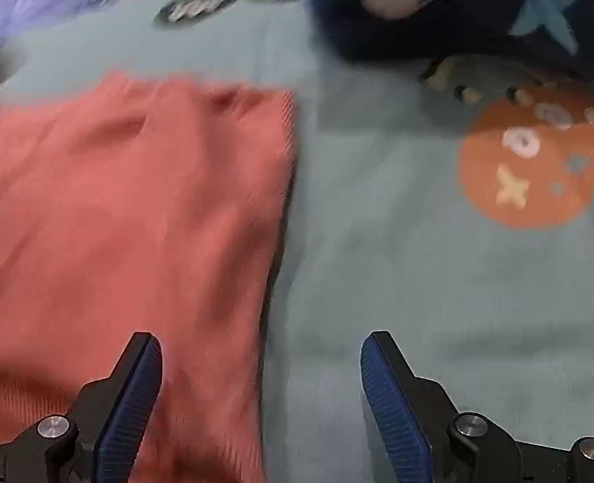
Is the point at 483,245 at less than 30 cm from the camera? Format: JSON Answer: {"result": true}
